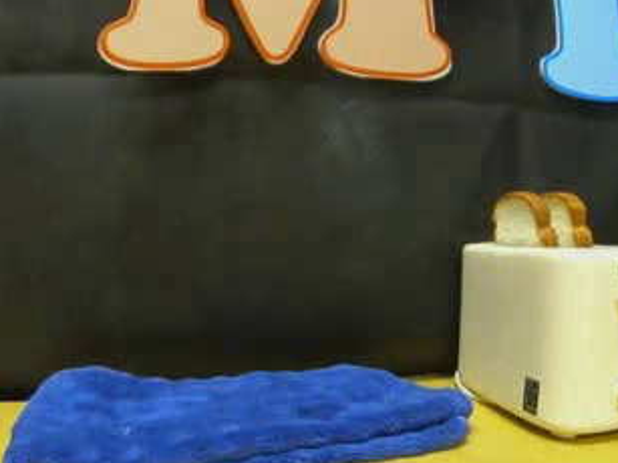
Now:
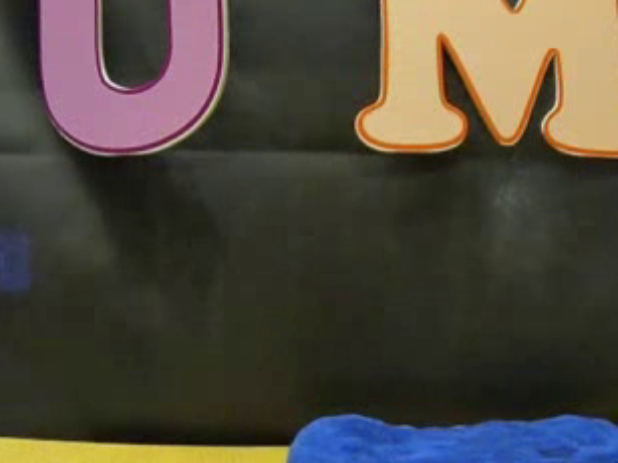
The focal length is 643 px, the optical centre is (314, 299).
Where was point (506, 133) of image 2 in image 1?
[275, 51]
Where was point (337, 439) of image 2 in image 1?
[72, 396]
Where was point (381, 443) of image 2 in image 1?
[122, 400]
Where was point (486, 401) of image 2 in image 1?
[249, 350]
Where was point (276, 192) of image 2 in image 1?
[13, 120]
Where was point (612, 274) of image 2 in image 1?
[396, 209]
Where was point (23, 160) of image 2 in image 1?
out of view
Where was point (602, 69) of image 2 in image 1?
out of view
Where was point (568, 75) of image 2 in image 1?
out of view
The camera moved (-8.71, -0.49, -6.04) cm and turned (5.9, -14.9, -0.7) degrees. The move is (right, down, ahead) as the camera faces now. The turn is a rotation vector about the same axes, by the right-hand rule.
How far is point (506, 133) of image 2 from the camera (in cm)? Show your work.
Match in image 1: (275, 51)
Lens distortion: too large to triangulate
Depth ≈ 63.9 cm
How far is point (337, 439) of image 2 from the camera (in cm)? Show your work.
Match in image 1: (72, 396)
Lens distortion: too large to triangulate
Depth ≈ 59.5 cm
